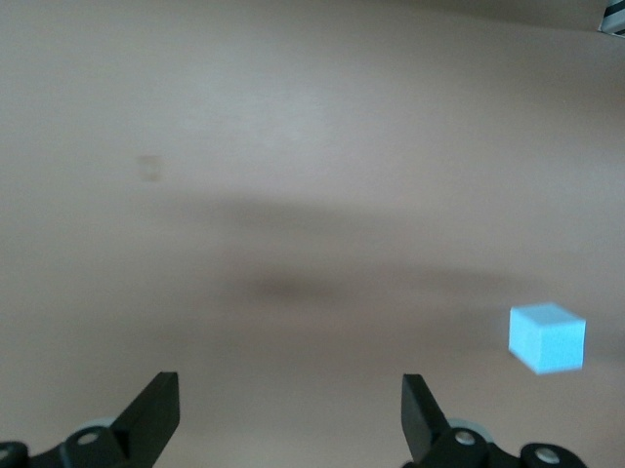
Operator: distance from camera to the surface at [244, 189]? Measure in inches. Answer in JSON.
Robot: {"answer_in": 17.2}
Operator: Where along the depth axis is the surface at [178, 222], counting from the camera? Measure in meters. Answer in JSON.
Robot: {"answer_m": 0.437}
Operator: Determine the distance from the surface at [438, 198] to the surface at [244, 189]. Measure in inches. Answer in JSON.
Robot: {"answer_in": 9.2}
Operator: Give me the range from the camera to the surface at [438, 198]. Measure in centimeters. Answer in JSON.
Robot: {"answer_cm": 46.0}
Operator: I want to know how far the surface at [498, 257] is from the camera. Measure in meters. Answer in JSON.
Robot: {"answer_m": 0.484}
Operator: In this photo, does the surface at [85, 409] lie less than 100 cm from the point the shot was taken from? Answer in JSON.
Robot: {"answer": true}
